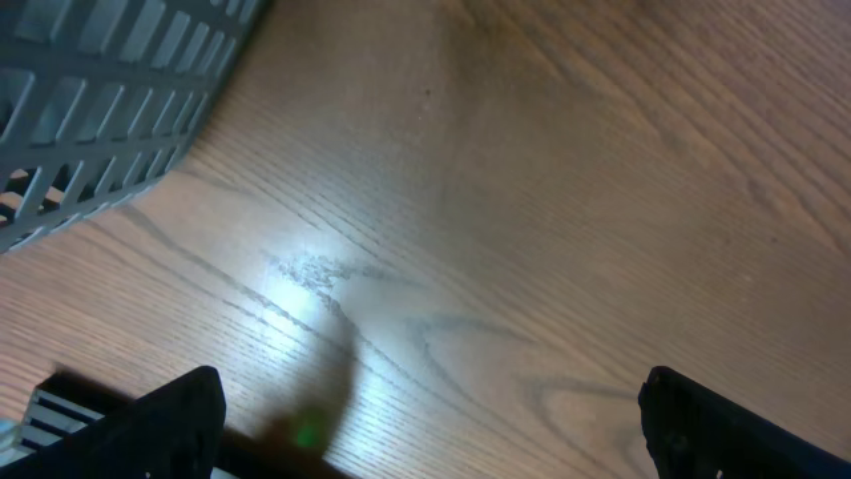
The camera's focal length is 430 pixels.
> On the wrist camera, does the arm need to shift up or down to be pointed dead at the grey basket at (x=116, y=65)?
Needs to go up.
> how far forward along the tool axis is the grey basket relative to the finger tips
Estimated 10.1cm.
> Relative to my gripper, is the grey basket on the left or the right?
Left, judging by the image.
